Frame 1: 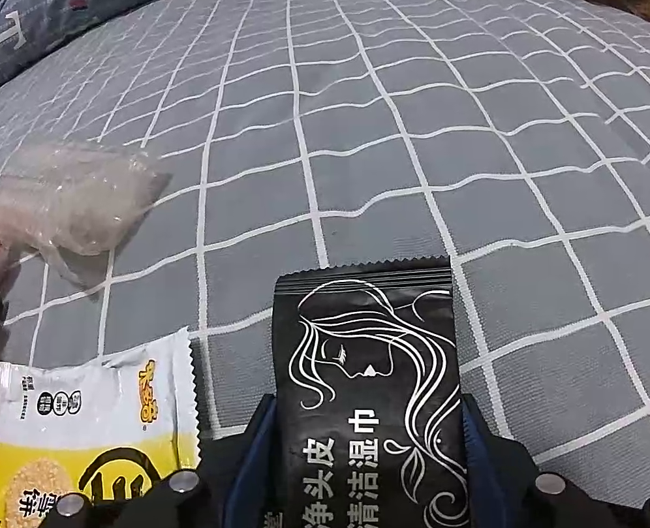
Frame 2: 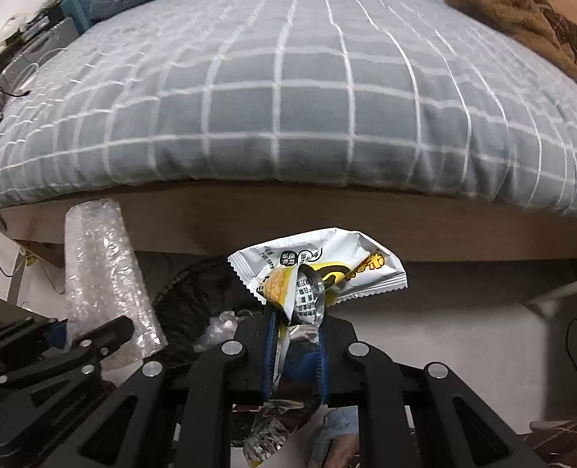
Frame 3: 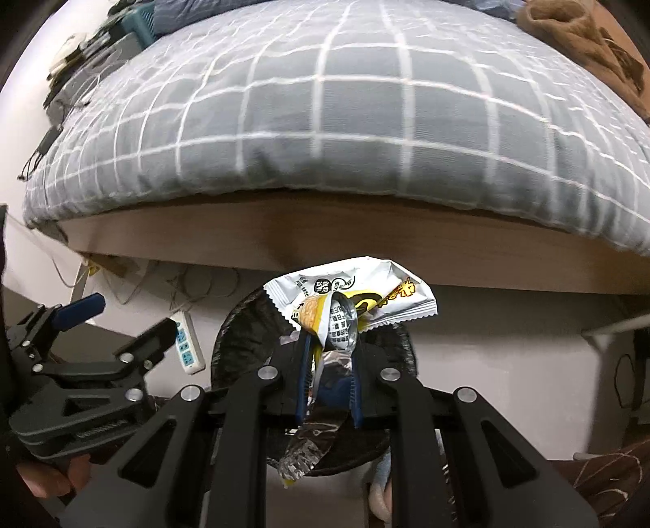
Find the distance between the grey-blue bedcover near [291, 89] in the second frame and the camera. 153 mm
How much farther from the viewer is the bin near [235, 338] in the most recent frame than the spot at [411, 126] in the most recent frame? 197 mm
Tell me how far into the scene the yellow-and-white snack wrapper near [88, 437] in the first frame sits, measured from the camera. 117 mm
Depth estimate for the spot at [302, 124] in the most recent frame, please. 123 mm
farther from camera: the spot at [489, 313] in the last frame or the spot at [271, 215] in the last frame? the spot at [489, 313] in the last frame
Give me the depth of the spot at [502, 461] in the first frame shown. 74 mm
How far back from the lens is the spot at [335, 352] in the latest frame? 98 mm
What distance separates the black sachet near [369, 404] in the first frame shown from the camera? 102 mm
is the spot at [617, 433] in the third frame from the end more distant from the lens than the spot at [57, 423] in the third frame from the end no
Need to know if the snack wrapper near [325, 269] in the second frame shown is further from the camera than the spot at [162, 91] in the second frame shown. no
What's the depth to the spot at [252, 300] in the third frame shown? 316 mm
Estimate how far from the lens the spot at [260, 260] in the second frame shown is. 130 mm
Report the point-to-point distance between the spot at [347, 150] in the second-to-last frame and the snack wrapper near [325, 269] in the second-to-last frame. 87 mm
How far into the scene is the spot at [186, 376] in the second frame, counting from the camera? 67 mm
